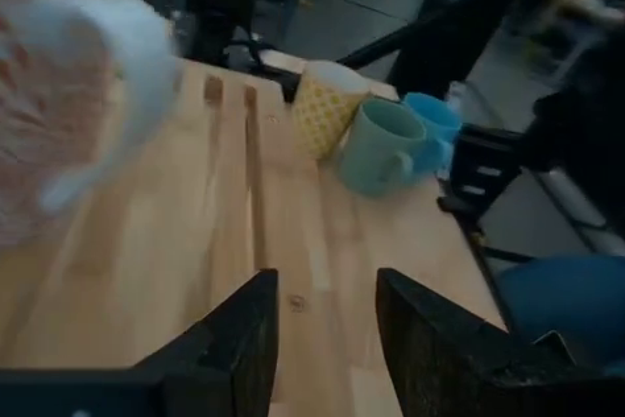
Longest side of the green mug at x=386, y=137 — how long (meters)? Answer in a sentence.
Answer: I'd put the green mug at x=386, y=137 at 0.122 m.
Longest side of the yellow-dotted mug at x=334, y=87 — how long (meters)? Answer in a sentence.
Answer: I'd put the yellow-dotted mug at x=334, y=87 at 0.111 m.
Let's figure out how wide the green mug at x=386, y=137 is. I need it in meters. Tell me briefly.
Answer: Somewhere near 0.081 m.
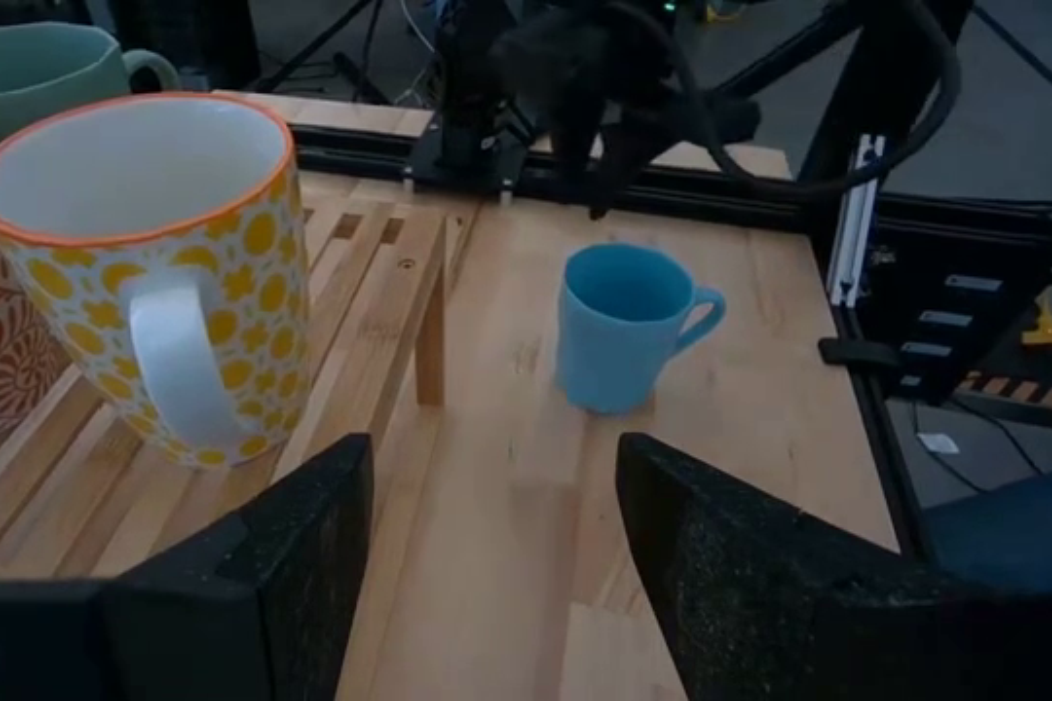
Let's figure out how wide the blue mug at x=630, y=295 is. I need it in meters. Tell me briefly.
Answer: Somewhere near 0.118 m.
